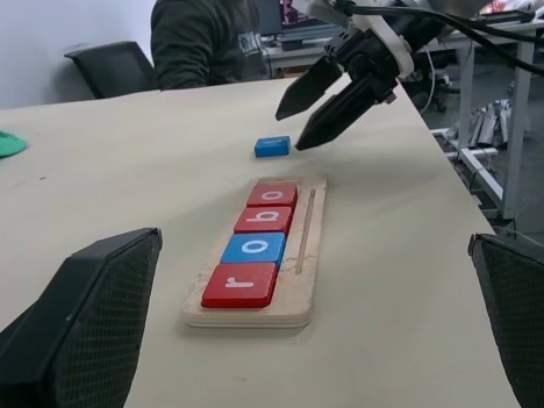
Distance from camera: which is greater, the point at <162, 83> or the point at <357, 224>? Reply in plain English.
The point at <162, 83>, by depth.
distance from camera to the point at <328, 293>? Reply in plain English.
218 mm from the camera.
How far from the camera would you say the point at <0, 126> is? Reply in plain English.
Roughly 721 mm from the viewpoint.
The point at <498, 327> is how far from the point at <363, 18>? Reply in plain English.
Just about 302 mm.
